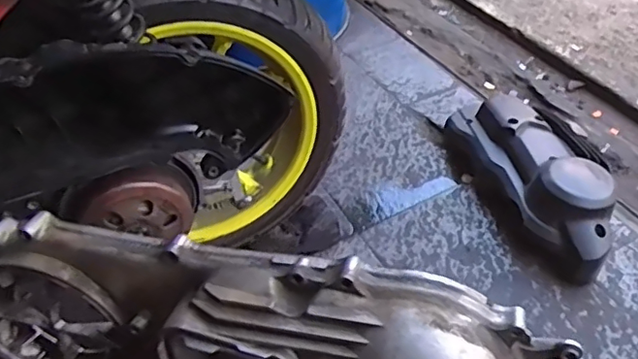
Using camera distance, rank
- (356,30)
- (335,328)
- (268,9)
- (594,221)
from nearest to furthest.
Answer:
(335,328) < (268,9) < (594,221) < (356,30)

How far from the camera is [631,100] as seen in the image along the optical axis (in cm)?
129.7

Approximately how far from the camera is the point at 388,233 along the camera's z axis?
41.15 inches

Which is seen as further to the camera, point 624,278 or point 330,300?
point 624,278

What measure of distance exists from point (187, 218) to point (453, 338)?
0.44 m

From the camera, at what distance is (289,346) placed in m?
0.35

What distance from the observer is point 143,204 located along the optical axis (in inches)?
25.48

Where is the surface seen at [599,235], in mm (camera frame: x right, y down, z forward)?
(479, 95, 890)

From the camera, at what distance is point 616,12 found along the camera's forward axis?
1579 mm

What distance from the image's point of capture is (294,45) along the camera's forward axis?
0.77m

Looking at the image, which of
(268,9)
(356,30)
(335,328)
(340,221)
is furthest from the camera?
(356,30)

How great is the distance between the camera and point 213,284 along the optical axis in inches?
14.62

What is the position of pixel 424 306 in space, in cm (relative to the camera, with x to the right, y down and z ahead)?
(6.9, 8.2, 34.8)

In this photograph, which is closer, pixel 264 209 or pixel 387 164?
pixel 264 209

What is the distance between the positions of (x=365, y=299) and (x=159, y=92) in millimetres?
379

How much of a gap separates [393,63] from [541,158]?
22.63 inches

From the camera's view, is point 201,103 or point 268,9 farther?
point 268,9

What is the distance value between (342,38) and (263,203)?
78.8cm

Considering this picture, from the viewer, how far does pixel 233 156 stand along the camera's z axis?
2.179 ft

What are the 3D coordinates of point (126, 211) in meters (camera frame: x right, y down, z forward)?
(-0.214, 0.037, 0.645)

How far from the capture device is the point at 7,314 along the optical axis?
457 mm

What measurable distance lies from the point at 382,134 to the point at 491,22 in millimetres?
650

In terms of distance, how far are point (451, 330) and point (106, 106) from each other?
45.7cm
